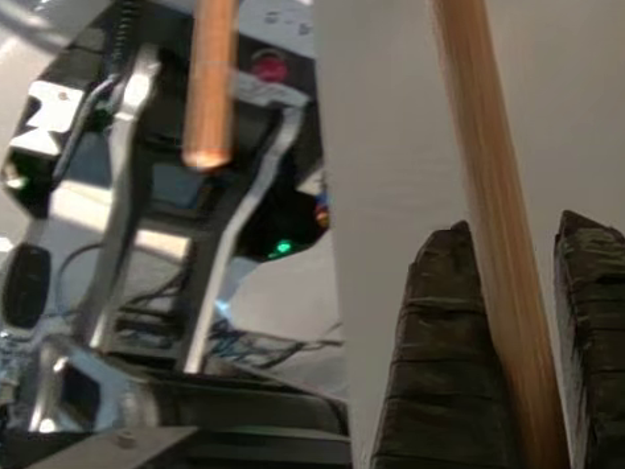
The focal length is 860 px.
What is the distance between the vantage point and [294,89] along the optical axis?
0.735 meters

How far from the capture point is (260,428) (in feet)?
1.855

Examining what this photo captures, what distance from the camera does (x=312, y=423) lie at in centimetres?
59.6

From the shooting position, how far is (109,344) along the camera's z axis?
88.4cm

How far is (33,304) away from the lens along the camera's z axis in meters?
0.500
